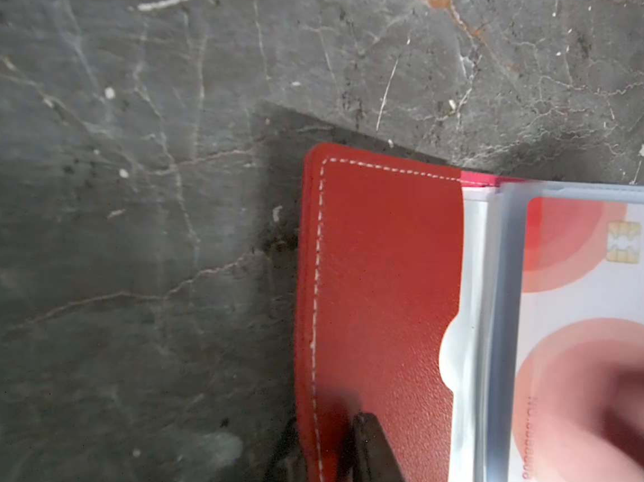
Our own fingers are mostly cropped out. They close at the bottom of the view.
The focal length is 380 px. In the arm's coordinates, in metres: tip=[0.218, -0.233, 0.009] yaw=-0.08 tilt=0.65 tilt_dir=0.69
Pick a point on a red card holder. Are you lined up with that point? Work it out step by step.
Red card holder: at (382, 206)
Going straight down, the gripper lands at: (327, 447)
Offset right in the picture ≈ 0.016 m
Offset up in the picture ≈ 0.056 m
Picture right, in the arm's axes = (cos(yaw), sin(yaw)) = (cos(-0.08), sin(-0.08)) = (0.997, -0.080)
Picture up, in the arm's axes = (-sin(yaw), cos(yaw)) = (0.080, 0.997)
Move = offset right × picture right + offset up × picture up = 0.016 × (0.997, -0.080) + 0.056 × (0.080, 0.997) = (0.020, 0.055) m
New position = tip + move = (0.218, -0.233) + (0.020, 0.055) = (0.238, -0.178) m
Distance to move = √(0.020² + 0.055²) = 0.059 m
Lined up (within 0.02 m)? 0.059 ≥ 0.02, so no
